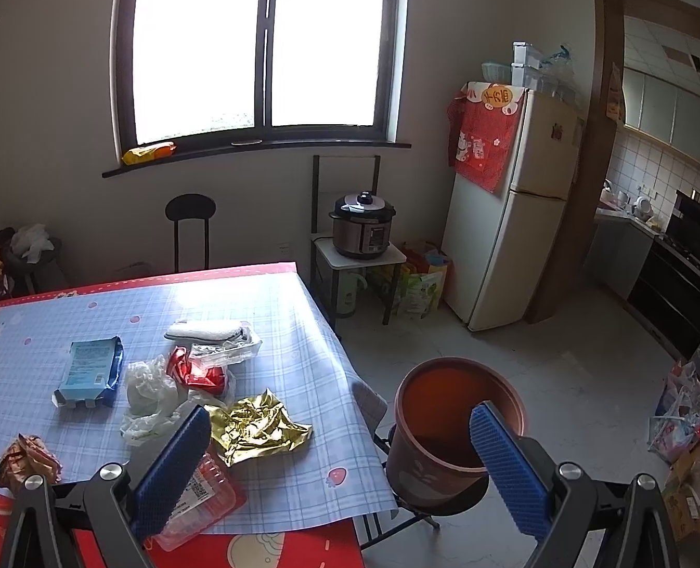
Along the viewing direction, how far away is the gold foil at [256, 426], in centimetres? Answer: The depth is 40.9 centimetres.
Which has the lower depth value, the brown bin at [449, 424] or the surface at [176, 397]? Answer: The surface at [176, 397].
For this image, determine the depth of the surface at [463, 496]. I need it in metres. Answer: Somewhere near 0.609 metres.
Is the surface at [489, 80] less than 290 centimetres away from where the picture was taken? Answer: yes
